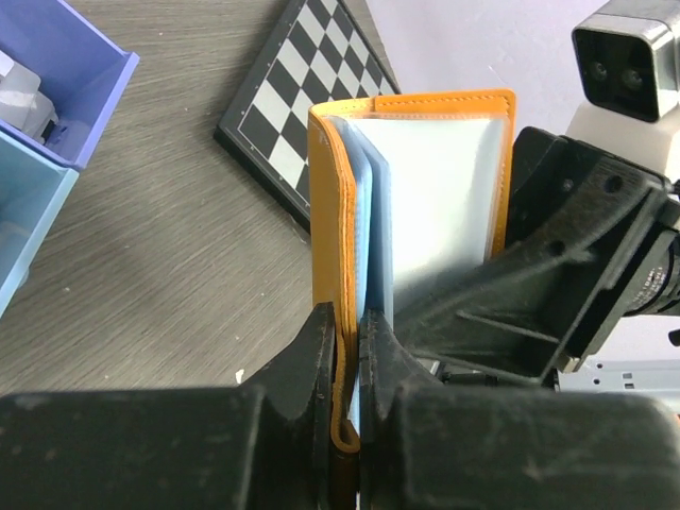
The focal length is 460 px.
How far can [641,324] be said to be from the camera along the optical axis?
28.61 inches

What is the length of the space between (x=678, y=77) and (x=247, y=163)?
0.286 metres

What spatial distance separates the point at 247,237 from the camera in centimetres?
36.9

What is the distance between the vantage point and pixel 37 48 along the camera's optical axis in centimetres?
22.9

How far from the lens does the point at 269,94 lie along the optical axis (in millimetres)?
401

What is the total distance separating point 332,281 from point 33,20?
0.666 ft

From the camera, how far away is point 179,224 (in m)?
0.319

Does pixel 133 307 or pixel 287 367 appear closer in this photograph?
pixel 287 367

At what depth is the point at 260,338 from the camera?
0.358 m

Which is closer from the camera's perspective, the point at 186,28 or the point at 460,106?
the point at 460,106

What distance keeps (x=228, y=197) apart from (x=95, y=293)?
0.132m

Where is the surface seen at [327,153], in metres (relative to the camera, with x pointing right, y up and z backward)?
(-0.003, 0.027, -0.124)

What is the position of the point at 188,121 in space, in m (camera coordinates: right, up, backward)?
(-0.113, 0.100, -0.347)

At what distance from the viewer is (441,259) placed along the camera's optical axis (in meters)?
0.180

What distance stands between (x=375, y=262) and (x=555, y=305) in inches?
4.25

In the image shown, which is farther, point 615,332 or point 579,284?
point 615,332

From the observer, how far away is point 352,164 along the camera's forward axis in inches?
4.82

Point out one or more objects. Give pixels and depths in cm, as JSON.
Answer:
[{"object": "table", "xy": [168, 244], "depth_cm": 30.8}, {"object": "card holder", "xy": [330, 213], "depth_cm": 12.5}]
